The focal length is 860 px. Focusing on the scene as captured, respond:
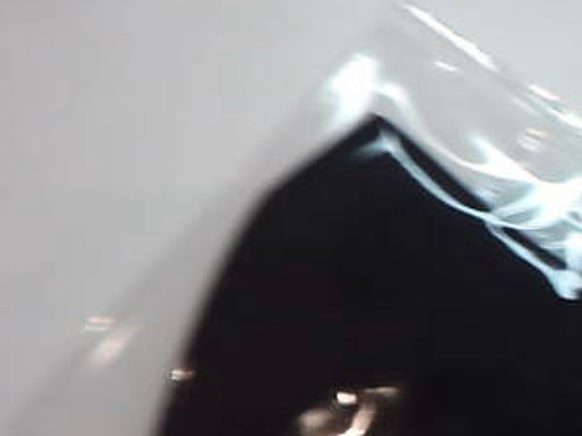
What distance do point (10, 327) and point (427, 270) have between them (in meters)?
0.094

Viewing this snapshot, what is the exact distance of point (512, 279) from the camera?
0.174m

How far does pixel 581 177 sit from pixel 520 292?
2.8 centimetres

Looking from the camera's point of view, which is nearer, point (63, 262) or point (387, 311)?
point (387, 311)

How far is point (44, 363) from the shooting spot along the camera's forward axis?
0.647ft

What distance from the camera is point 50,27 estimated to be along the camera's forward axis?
219 millimetres

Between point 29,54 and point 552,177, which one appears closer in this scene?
point 552,177

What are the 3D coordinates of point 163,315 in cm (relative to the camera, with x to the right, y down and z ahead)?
(-2.7, 2.1, 19.3)

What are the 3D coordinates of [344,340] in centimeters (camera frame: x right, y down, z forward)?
(1.1, 2.6, 18.0)

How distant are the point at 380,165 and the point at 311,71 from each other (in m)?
0.028

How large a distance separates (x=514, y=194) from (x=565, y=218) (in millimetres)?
12

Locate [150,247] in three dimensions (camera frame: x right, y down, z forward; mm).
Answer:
(-31, 7, 198)

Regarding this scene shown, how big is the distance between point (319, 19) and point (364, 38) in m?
0.012

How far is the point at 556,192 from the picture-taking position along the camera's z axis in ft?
0.582

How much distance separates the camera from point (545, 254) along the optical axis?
174mm

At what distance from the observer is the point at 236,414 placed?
0.183 m

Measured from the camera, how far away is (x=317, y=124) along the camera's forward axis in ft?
0.641

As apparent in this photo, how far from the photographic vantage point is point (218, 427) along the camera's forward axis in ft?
0.600

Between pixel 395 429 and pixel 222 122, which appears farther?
pixel 222 122

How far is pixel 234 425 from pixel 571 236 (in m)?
0.081

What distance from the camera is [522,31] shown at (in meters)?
0.188
